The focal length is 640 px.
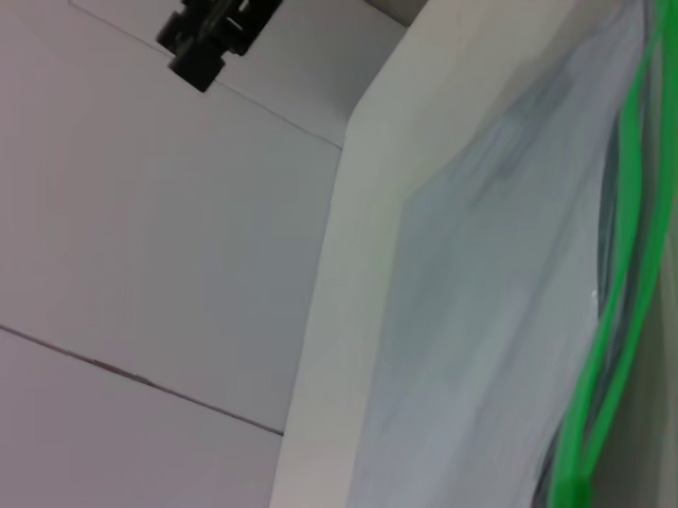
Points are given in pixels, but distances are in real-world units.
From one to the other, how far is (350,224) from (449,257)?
253mm

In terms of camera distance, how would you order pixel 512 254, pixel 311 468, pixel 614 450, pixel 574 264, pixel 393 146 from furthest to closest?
pixel 393 146 → pixel 311 468 → pixel 512 254 → pixel 574 264 → pixel 614 450

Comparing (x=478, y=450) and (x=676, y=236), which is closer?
(x=676, y=236)

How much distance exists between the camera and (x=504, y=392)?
0.269m

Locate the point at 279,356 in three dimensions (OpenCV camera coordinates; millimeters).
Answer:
(-48, 90, 582)

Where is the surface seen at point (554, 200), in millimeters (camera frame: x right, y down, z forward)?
(101, -26, 295)

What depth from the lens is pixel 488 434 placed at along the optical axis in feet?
0.880

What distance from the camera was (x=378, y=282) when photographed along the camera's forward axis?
1.592 ft

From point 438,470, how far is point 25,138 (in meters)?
0.473

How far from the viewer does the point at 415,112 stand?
1.924 ft

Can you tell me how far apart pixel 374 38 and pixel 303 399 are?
0.655 metres

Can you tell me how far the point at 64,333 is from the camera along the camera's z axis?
499 mm

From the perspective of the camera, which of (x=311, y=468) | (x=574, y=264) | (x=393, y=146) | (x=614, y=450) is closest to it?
(x=614, y=450)

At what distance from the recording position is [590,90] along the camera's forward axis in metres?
0.307

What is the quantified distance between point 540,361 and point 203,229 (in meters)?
0.427

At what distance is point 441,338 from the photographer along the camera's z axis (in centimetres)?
35.1

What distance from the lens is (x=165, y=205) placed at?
0.615 meters

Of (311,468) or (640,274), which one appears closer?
(640,274)

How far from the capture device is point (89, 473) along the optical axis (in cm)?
45.2

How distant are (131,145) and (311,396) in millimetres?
309

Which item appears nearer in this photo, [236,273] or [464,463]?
[464,463]

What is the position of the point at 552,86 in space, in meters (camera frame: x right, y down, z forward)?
(0.118, -0.092, 0.348)

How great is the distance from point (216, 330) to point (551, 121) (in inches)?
13.52
